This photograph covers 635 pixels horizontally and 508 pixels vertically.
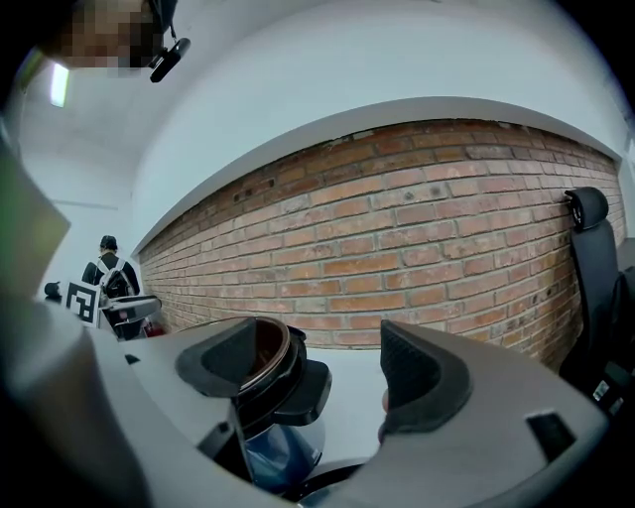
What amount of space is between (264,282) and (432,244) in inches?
22.26

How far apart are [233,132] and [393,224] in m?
0.638

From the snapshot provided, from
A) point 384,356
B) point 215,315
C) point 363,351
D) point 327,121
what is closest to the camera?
point 384,356

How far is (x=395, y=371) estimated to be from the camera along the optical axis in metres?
0.061

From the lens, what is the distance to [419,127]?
35.6cm

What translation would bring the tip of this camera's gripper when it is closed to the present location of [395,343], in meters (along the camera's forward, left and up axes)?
(-0.043, -0.046, 0.005)

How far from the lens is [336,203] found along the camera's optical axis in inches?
17.80

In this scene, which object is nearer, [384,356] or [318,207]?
[384,356]

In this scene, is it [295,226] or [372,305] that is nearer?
[372,305]

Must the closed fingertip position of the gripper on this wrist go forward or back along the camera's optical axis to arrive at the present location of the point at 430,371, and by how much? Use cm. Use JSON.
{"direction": "back", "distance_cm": 6.8}

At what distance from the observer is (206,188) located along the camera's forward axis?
0.536m

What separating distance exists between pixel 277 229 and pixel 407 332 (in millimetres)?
506

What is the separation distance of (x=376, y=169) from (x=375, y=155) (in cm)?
5.0

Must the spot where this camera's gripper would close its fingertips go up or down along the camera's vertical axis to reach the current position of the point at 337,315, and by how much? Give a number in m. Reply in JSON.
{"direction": "down", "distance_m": 0.155}

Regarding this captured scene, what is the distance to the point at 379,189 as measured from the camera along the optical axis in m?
0.409

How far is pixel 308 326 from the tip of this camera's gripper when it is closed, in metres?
0.425

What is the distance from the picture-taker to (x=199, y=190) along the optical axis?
0.532 m

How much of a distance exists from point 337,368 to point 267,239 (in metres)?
0.472

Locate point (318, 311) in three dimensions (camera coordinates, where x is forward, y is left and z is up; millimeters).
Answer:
(463, -4, -202)

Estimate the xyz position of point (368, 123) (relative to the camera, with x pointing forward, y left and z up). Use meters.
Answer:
(0.356, -0.150, 0.369)

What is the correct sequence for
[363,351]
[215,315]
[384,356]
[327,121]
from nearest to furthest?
1. [384,356]
2. [327,121]
3. [363,351]
4. [215,315]

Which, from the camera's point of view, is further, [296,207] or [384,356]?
[296,207]

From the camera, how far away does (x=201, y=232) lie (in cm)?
68.8

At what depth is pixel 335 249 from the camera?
450mm

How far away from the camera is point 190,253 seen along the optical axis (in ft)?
2.403

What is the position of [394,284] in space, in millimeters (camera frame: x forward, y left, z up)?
(394, -218, -102)

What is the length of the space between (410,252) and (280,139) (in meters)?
0.498
